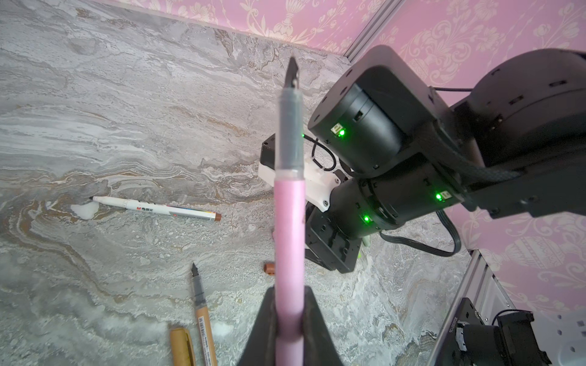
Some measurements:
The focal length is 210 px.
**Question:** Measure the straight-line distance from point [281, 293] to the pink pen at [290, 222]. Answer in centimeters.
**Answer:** Close to 2.4 cm.

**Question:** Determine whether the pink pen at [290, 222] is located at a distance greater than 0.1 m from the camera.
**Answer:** No

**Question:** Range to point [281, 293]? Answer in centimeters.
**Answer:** It's about 7.4 cm away.

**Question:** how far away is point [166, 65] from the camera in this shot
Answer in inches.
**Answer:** Close to 13.2 in.

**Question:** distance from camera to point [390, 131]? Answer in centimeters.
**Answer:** About 13.7 cm from the camera.

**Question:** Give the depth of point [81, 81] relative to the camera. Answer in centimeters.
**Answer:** Its depth is about 26.0 cm.

